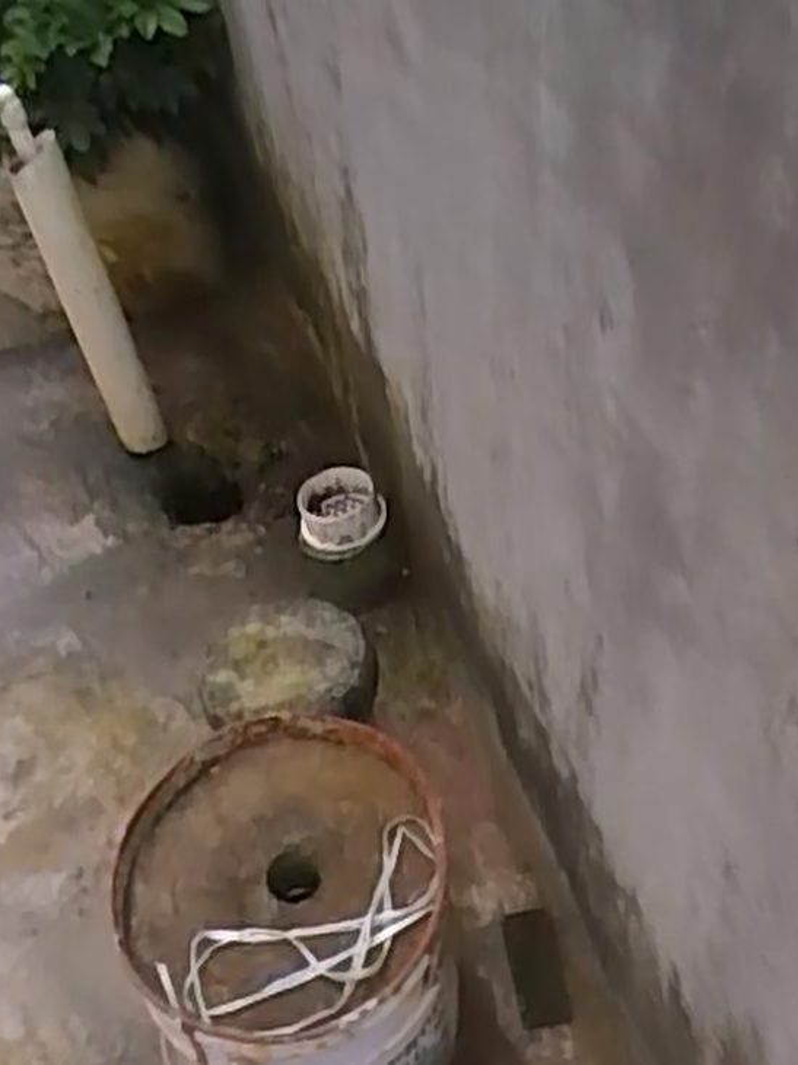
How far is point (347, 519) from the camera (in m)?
1.468
